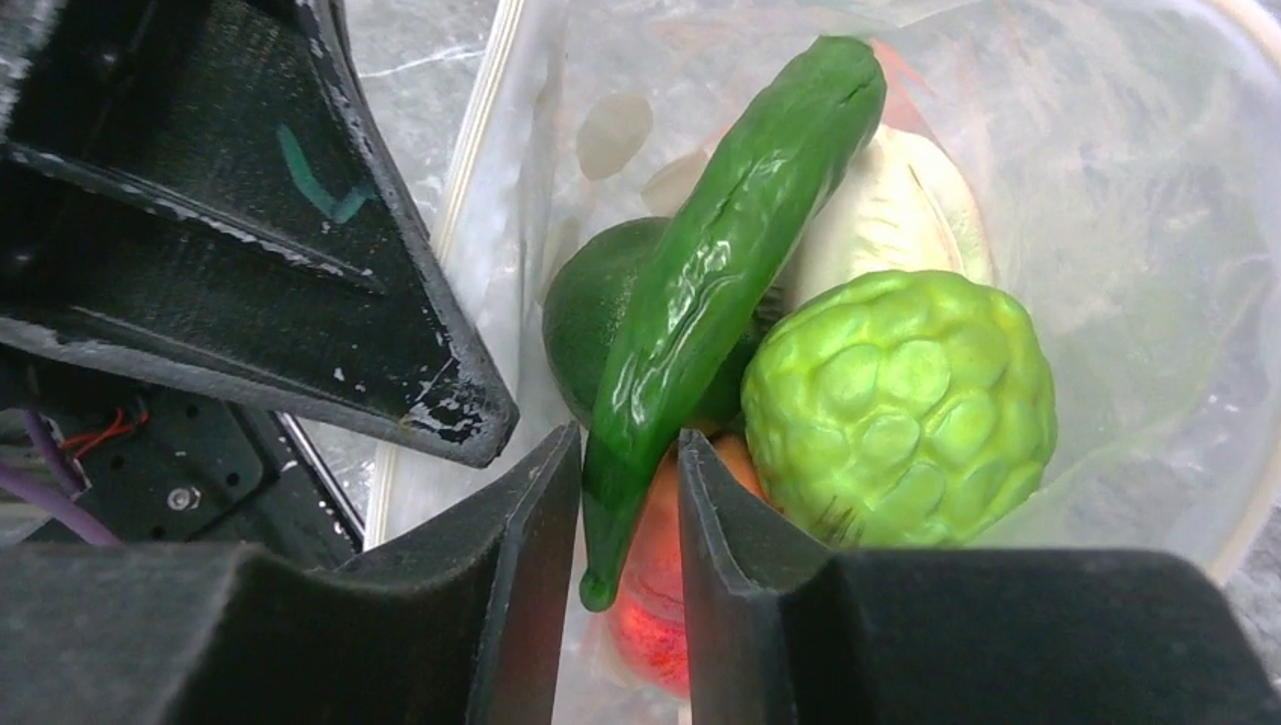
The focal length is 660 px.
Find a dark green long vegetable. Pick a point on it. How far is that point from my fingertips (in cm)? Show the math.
Where the fingertips would meet: at (626, 442), depth ~ 14.9 cm
Dark green long vegetable: at (807, 124), depth ~ 13.4 cm
Ahead = object depth - fingertip depth = 13.4 - 14.9 = -1.5 cm
Right of the fingertips ~ 3.7 cm
Down from the fingertips ~ -6.7 cm
Total distance = sqrt(ahead**2 + right**2 + down**2) = sqrt((-1.5)**2 + 3.7**2 + (-6.7)**2) = 7.8 cm
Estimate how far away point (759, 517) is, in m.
0.092
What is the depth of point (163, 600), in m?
0.032
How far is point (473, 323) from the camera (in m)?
0.122
